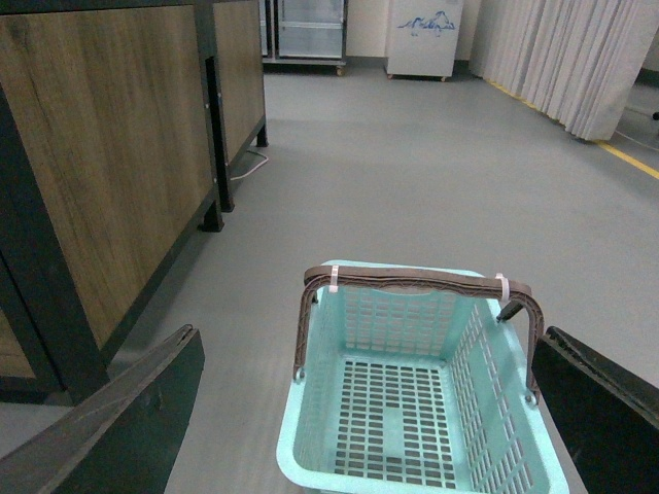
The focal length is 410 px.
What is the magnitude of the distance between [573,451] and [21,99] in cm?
57.0

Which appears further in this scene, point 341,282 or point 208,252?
point 208,252

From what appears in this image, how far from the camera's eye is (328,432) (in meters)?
0.635

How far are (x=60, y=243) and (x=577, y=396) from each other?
589 millimetres

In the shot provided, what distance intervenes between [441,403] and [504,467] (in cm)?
22.5

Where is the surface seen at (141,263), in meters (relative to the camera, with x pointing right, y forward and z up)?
(-0.336, 0.734, -0.020)

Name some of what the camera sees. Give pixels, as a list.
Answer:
- white cabinet (424, 35)

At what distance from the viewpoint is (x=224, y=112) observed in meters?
1.221

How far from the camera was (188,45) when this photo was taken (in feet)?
3.089

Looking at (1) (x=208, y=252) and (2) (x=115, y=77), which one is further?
(1) (x=208, y=252)

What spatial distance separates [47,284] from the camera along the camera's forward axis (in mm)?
494

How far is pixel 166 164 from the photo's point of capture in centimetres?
83.8

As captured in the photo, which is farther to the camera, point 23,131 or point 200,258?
point 200,258

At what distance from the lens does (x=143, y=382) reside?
76 millimetres

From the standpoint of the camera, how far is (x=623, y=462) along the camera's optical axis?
7.3cm

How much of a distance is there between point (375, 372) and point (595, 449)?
0.683 m

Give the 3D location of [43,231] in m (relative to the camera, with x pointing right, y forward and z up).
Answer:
(-0.337, 0.481, 0.026)

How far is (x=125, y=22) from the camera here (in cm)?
66.0
